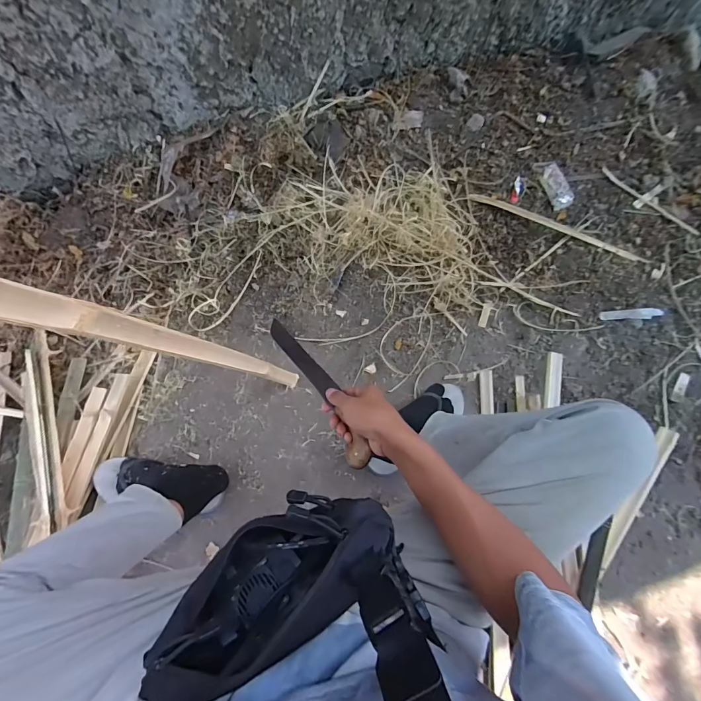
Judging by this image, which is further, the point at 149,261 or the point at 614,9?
the point at 614,9

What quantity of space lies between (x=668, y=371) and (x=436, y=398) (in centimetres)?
54.5

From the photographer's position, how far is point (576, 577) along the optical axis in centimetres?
65.9

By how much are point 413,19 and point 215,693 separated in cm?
119.4

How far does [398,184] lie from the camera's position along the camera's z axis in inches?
34.24

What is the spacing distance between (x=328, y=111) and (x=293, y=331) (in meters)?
0.555

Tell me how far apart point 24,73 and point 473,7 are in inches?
37.96

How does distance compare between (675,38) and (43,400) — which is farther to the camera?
(675,38)

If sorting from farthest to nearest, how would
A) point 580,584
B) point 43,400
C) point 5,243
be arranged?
1. point 5,243
2. point 43,400
3. point 580,584

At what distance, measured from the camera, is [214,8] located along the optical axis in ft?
2.331

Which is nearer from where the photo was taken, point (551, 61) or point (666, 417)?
point (666, 417)

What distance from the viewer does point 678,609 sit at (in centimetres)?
71.3

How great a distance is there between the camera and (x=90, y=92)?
30.63 inches

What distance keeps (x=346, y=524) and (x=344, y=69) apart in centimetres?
101.8

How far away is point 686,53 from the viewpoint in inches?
40.21

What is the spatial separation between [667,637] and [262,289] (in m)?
1.072

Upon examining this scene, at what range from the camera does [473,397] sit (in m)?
0.838

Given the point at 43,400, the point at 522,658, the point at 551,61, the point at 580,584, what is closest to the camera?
the point at 522,658

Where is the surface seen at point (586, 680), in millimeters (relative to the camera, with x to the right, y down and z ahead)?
(154, 215, 241)

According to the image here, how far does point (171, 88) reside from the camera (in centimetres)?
81.5

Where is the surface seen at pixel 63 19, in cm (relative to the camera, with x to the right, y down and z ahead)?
(-51.1, -59.0, 65.9)

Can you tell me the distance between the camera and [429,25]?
0.872 m

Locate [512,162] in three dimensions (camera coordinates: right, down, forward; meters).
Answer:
(0.414, -0.482, 0.948)
